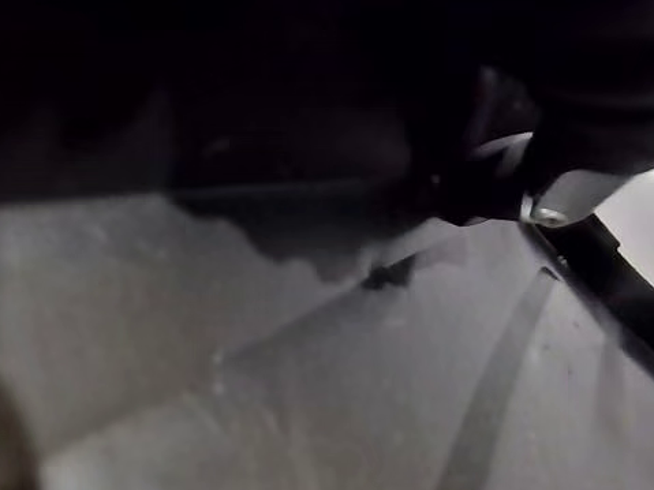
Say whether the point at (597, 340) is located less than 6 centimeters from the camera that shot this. no
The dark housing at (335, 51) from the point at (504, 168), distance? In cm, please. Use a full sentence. A string stretched from the dark housing at (335, 51) to the point at (504, 168) would measure 4.1 centimeters.
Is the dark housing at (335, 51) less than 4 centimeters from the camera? no
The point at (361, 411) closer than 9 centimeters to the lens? yes
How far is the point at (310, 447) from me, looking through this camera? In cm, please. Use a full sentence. From the lens, the point at (310, 447) is about 6.6 centimeters away.
